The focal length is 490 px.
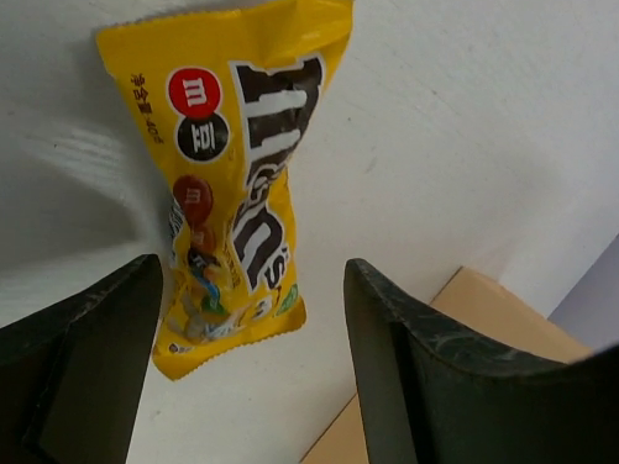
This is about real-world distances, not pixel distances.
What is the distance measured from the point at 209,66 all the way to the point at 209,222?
4.2 cm

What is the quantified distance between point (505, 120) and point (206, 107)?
21.4cm

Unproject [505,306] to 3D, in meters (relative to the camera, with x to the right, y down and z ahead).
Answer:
(0.133, 0.050, 0.343)

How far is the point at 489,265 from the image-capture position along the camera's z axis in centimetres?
41.8

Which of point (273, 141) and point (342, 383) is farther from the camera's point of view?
point (342, 383)

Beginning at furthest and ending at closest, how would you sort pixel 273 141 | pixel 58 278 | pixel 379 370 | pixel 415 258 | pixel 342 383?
pixel 342 383 > pixel 415 258 > pixel 58 278 > pixel 273 141 > pixel 379 370

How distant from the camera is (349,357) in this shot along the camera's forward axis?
337 mm

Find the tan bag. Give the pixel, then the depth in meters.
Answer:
(476, 315), 0.351 meters

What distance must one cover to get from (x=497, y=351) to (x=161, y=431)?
206 mm

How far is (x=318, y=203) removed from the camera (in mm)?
209

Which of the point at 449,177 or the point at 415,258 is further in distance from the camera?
the point at 415,258

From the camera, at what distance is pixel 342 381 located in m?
0.358

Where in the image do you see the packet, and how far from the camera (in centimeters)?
[234,148], 11.8 centimeters

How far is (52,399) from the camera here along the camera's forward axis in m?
0.074

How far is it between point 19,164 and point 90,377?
0.061 metres

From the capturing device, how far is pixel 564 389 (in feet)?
0.146

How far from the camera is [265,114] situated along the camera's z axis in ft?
0.387

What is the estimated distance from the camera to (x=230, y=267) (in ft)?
0.460

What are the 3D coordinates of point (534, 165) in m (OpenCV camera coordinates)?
(0.155, -0.046, 0.348)
